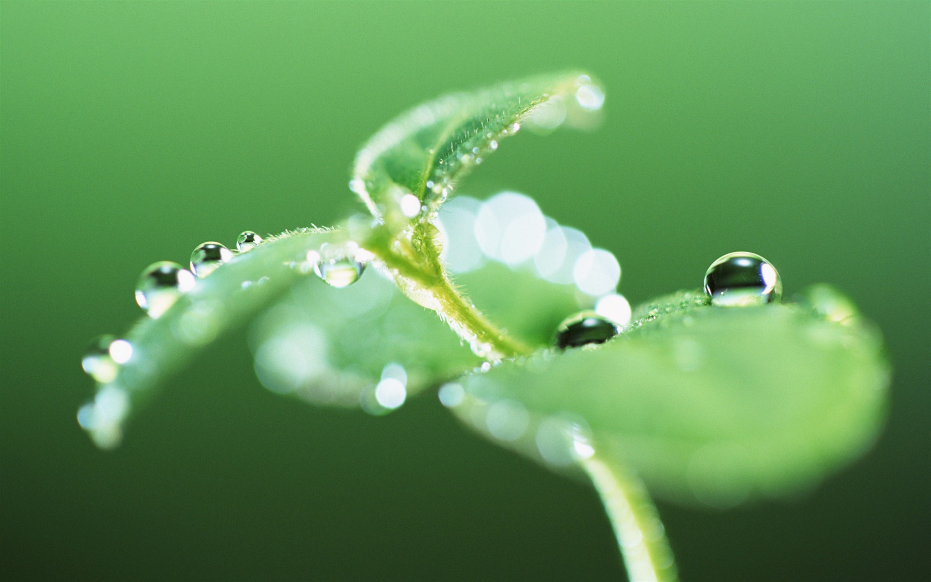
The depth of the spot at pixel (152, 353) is 0.032 meters.
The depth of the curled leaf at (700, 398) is 0.048 meters.
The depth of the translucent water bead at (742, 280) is 0.033 meters.
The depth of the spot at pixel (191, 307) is 0.032 meters.
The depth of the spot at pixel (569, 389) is 0.046 meters.
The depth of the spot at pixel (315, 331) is 0.052 meters.
